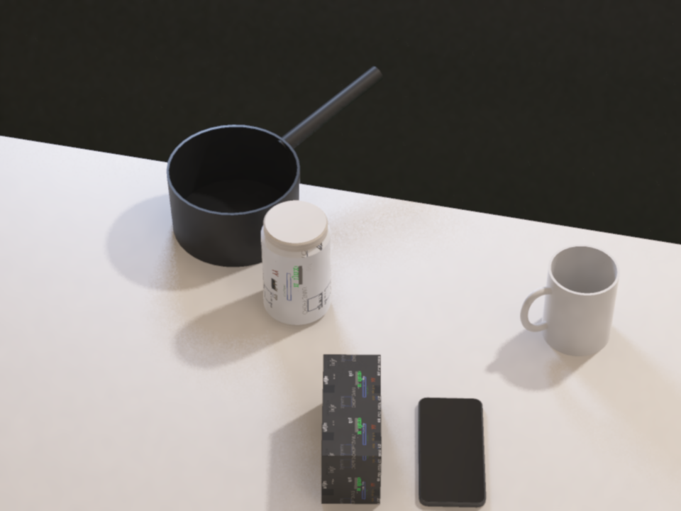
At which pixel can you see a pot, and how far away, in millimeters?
(241, 181), 2493 millimeters

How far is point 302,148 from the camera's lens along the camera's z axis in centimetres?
286.7

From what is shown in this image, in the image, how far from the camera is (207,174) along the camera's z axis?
2476mm

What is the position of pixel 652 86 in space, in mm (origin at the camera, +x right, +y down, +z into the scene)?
(440, -238, 2630)

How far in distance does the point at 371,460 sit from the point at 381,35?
2.694ft

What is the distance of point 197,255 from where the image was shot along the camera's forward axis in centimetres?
239.0

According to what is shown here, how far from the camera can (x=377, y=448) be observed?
6.773ft

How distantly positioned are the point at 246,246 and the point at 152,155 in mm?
635

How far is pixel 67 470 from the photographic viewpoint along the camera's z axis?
2.15 m

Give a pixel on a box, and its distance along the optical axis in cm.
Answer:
[351,429], 208.3 cm

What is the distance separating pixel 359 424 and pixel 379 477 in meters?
0.06

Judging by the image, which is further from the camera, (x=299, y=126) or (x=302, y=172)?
(x=302, y=172)

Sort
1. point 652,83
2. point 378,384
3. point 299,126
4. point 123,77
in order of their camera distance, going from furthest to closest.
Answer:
point 123,77, point 652,83, point 299,126, point 378,384

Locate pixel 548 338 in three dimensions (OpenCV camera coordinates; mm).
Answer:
(255, 102, 2285)

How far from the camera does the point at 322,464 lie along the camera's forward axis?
6.781ft

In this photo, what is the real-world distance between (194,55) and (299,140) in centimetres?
42.4

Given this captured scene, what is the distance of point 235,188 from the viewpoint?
8.148 feet

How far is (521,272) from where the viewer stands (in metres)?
2.38

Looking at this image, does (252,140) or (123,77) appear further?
(123,77)
